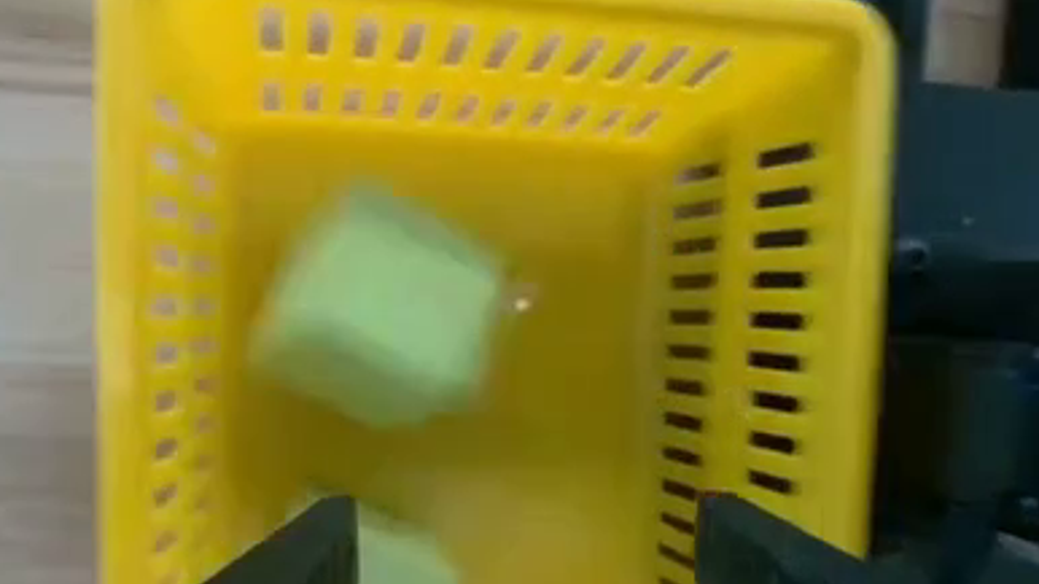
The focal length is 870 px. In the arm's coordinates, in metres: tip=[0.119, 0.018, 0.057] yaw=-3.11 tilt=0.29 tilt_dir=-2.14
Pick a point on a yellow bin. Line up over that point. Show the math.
Yellow bin: at (631, 122)
Spot straight below the gripper: (446, 431)
Offset right in the picture ~ 0.033 m
Offset up in the picture ~ 0.061 m
Picture right, in the arm's axes = (cos(yaw), sin(yaw)) = (cos(-3.11), sin(-3.11)) = (-1.000, -0.032)
Picture up, in the arm's axes = (-sin(yaw), cos(yaw)) = (0.032, -1.000)
Move = offset right * picture right + offset up * picture up = 0.033 * (-1.000, -0.032) + 0.061 * (0.032, -1.000) = (-0.031, -0.062) m
Target = tip + move = (0.119, 0.018) + (-0.031, -0.062) = (0.088, -0.044) m
Length of the move = sqrt((-0.031)**2 + (-0.062)**2) = 0.069 m
Lined up already (within 0.02 m)? 0.069 >= 0.02, so no
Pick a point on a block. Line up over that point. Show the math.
Block: at (386, 300)
Spot straight below the gripper: (446, 431)
Offset right in the picture ~ -0.015 m
Offset up in the picture ~ 0.027 m
Picture right, in the arm's axes = (cos(yaw), sin(yaw)) = (cos(-3.11), sin(-3.11)) = (-1.000, -0.032)
Picture up, in the arm's axes = (-sin(yaw), cos(yaw)) = (0.032, -1.000)
Move = offset right * picture right + offset up * picture up = -0.015 * (-1.000, -0.032) + 0.027 * (0.032, -1.000) = (0.016, -0.027) m
Target = tip + move = (0.119, 0.018) + (0.016, -0.027) = (0.135, -0.009) m
Length of the move = sqrt(0.016**2 + (-0.027)**2) = 0.031 m
Lined up already (within 0.02 m)? 0.031 >= 0.02, so no
